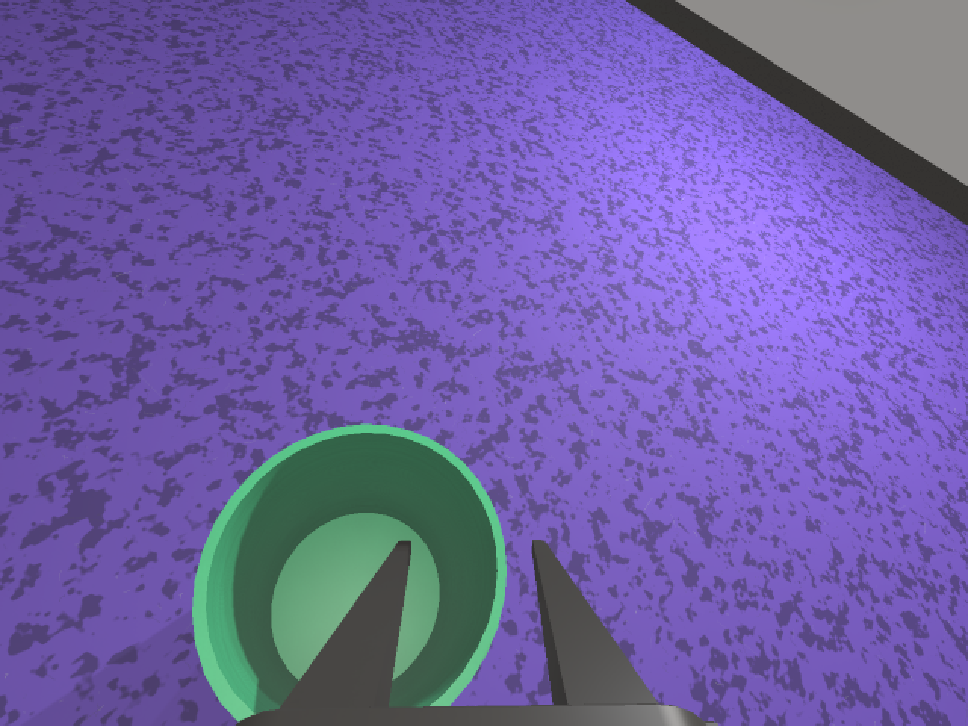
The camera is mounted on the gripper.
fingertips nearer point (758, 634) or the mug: mug
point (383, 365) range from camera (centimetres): 29.1
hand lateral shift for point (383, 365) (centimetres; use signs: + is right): -5.9
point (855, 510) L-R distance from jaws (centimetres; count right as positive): 28.1
